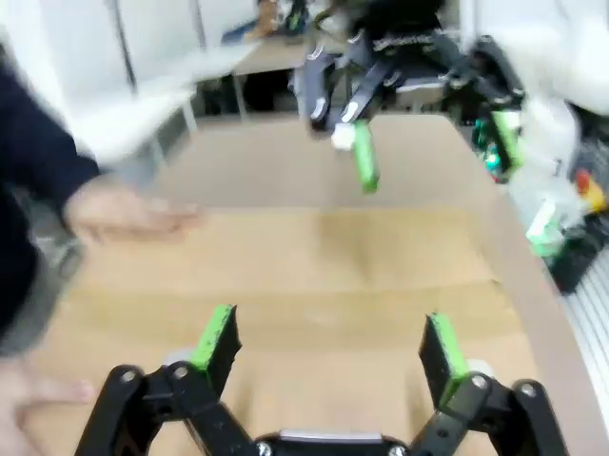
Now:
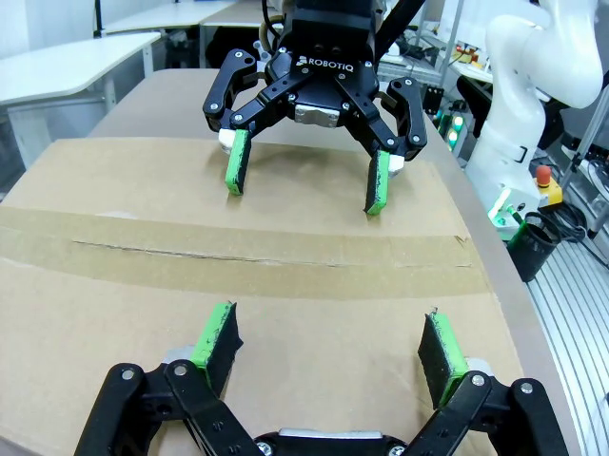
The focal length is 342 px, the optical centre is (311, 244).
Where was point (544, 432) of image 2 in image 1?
on the gripper
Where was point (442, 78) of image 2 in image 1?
hidden
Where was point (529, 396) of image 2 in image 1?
on the gripper
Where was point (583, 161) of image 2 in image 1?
out of view
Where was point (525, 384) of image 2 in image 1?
on the gripper
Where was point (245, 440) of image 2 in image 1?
on the gripper
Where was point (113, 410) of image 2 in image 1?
on the gripper
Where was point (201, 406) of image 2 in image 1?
on the gripper
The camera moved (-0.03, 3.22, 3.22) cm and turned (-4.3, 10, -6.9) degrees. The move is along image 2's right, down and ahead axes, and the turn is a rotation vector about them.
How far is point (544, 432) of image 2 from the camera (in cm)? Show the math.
In image 1: it moves with the camera, so can't triangulate
Depth by eye ~ 6.3 cm
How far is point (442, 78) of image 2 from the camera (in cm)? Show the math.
In image 1: hidden, so can't triangulate
Depth by eye ~ 168.1 cm
